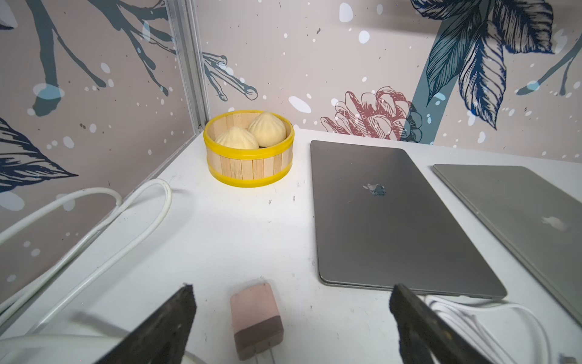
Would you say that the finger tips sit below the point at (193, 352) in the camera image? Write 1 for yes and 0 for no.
0.
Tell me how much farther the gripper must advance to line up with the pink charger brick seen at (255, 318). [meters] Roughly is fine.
0.05 meters.
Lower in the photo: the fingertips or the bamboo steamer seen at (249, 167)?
The fingertips.
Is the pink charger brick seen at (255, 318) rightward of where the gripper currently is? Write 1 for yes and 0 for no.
0
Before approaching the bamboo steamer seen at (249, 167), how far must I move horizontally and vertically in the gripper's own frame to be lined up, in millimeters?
64 millimeters to the left, then 43 millimeters down.
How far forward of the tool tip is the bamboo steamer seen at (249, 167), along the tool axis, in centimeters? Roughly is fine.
23 centimeters.
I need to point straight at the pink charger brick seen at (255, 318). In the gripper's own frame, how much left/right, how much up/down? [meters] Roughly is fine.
0.03 meters to the left, then 0.10 meters down.
